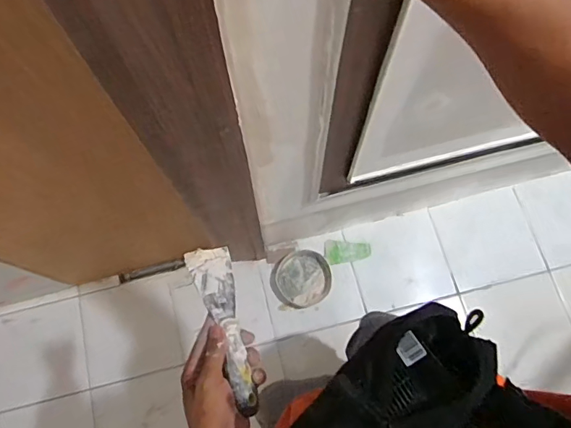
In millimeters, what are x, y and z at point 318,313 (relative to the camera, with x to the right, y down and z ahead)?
(110, 331, 1563)

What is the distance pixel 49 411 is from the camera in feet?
4.929

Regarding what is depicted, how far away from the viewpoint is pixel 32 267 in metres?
1.297

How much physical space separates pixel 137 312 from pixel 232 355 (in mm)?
1157

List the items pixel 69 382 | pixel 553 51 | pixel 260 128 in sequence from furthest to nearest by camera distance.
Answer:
pixel 69 382
pixel 260 128
pixel 553 51

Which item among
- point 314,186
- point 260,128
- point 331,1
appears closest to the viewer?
point 331,1

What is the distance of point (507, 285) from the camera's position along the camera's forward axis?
151.4cm

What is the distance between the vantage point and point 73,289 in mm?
1547

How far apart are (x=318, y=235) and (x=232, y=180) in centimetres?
76.7

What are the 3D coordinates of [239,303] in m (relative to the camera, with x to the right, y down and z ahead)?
(-0.146, 0.285, 1.485)

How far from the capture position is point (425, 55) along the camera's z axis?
0.751 meters

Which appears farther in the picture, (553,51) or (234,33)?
(234,33)

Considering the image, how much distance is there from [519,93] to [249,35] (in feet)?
1.014

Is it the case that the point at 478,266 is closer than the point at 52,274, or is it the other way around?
the point at 52,274

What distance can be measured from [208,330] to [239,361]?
0.164 ft

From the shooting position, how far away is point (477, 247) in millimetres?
1556

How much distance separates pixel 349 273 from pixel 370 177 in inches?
21.97

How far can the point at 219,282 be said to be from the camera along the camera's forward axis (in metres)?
0.564

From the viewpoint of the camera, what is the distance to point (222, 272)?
0.570 meters

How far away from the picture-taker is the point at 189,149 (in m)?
0.757

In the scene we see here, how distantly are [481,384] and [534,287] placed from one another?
50.09 inches

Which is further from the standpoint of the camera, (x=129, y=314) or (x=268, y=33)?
(x=129, y=314)

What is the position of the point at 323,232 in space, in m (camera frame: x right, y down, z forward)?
(0.137, 0.066, 1.688)
